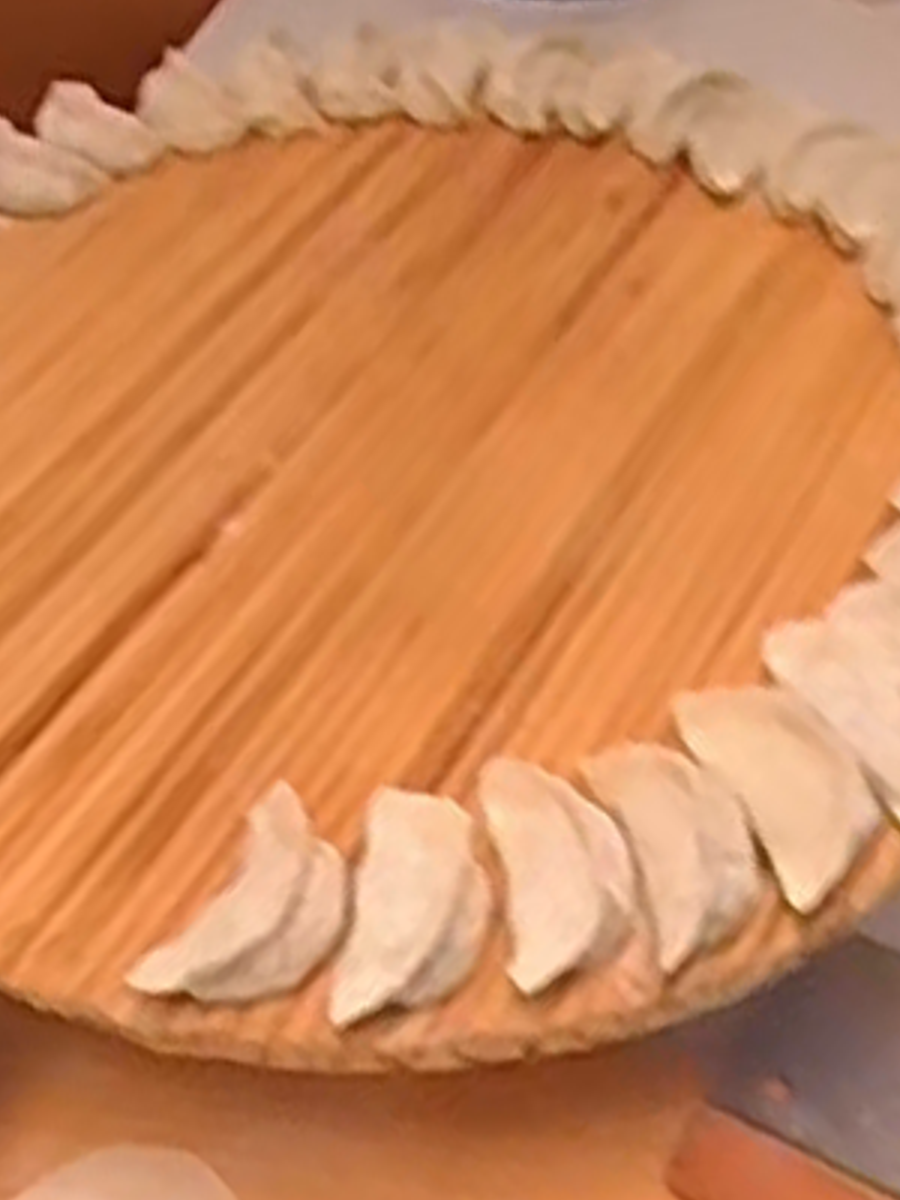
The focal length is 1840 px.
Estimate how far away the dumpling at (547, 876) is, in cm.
46.6
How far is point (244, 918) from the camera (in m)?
0.45
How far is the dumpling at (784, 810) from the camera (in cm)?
48.8
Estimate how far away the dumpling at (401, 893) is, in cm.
46.1
